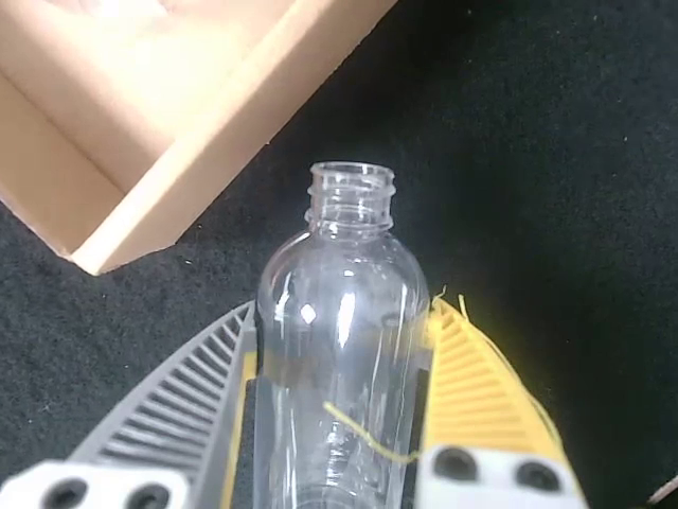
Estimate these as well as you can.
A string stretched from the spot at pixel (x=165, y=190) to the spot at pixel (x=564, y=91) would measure 13 cm.
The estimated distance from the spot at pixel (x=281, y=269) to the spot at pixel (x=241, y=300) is 6 cm.
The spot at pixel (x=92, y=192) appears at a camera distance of 16 cm.
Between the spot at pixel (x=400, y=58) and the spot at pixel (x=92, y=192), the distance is 11 cm.
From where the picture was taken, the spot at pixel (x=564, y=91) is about 16 cm away.
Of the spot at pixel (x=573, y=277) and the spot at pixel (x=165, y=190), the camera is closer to the spot at pixel (x=165, y=190).
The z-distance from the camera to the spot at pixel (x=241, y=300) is 18 cm.
